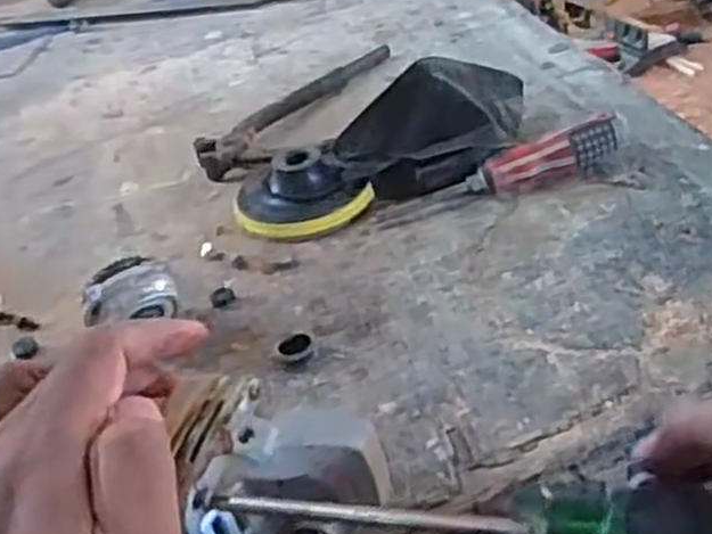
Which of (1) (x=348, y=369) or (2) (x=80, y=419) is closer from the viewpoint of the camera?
(2) (x=80, y=419)

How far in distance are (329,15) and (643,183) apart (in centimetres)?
46.3

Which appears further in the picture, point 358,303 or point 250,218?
point 250,218

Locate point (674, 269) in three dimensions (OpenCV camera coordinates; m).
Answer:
(0.176, 0.002, 0.458)

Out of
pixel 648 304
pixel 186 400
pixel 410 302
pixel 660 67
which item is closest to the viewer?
pixel 186 400

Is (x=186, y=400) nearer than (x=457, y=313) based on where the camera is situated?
Yes

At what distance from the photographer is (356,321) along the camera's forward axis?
1.583 ft

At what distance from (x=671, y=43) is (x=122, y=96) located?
1.997 m

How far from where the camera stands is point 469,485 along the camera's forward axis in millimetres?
381

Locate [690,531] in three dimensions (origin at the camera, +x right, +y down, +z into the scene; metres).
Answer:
(0.096, 0.076, 0.243)

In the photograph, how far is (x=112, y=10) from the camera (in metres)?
0.999

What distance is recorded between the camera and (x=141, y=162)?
69.6 centimetres

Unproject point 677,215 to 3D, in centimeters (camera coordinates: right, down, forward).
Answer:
(19.3, -3.0, 49.7)

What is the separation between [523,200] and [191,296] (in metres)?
0.209

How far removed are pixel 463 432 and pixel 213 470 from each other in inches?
4.76

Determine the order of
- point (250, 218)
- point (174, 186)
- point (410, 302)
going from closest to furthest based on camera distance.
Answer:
point (410, 302), point (250, 218), point (174, 186)

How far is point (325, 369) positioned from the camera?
0.459 m

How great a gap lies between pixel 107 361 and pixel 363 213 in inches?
10.13

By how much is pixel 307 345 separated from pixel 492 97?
0.239 m

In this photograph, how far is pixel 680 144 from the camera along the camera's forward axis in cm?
55.7

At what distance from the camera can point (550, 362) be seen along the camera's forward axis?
0.424 m

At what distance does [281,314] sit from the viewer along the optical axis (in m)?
0.507

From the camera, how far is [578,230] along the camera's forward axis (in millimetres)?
507
